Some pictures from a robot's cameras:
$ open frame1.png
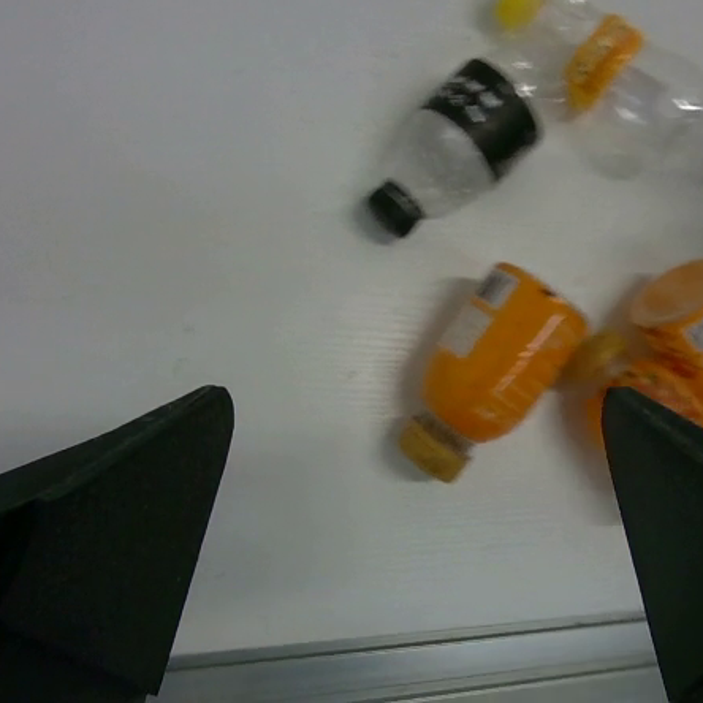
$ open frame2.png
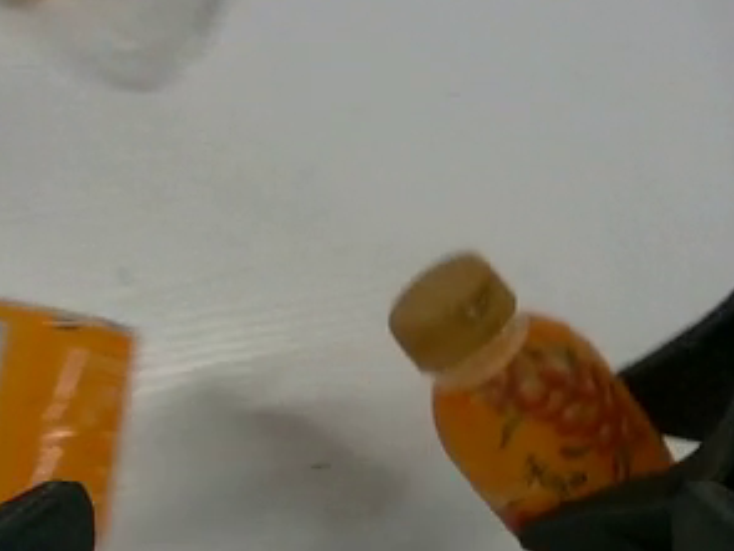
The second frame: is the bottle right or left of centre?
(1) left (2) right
2
